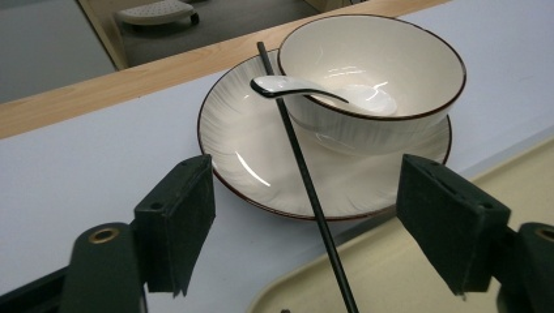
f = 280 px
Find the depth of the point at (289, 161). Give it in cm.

I'd estimate 21.1 centimeters.

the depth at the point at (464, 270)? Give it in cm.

7.1 centimeters from the camera.

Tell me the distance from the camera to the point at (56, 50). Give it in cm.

105.3 centimeters from the camera.

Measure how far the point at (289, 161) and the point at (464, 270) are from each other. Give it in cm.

The distance is about 14.8 centimeters.

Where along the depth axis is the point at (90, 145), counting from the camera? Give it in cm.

24.3 centimeters or so.

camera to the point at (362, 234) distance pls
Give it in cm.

The camera is 18.0 centimeters from the point at (362, 234).

